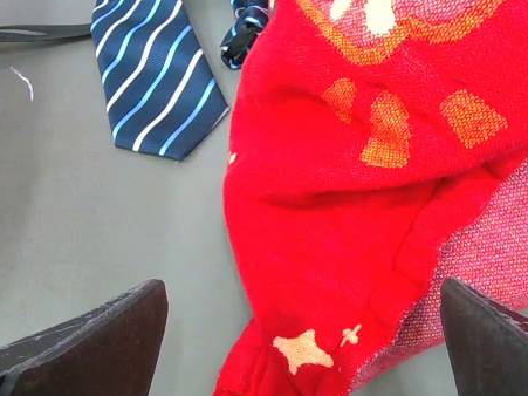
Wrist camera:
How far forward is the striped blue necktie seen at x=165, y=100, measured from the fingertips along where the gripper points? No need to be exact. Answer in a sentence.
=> Along where the gripper points, the separation between its tips and the striped blue necktie seen at x=165, y=100 is 17 cm.
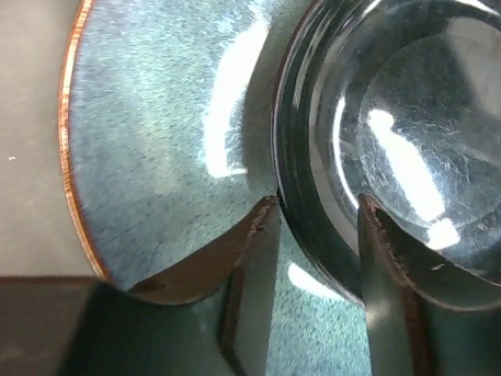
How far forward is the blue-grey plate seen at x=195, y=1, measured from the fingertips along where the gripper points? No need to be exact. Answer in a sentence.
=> Along where the gripper points, the separation between its tips and the blue-grey plate seen at x=195, y=1 is 5 cm.
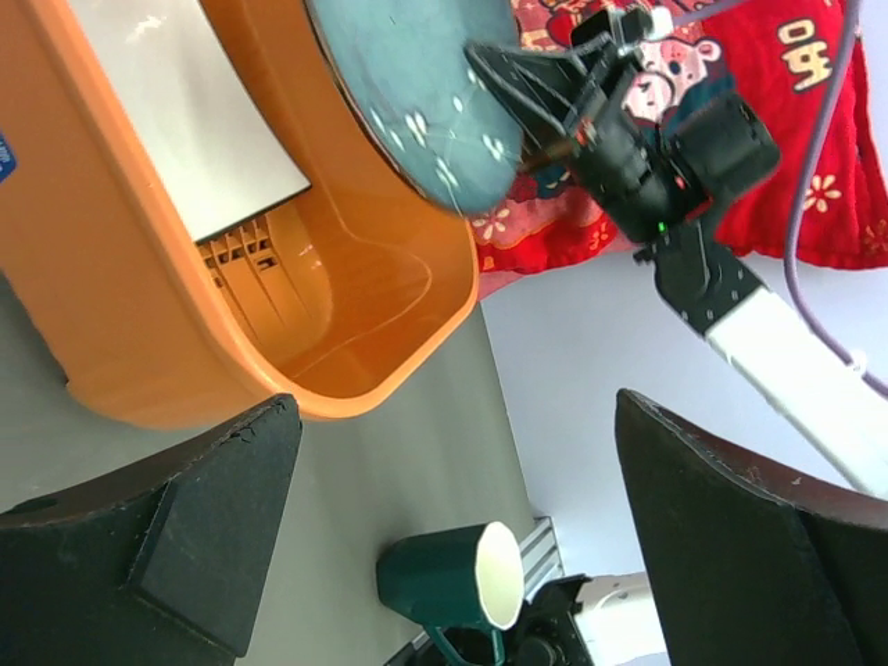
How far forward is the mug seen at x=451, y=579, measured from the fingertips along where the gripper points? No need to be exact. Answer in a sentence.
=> Along where the gripper points, the separation between its tips and the mug seen at x=451, y=579 is 5 cm.
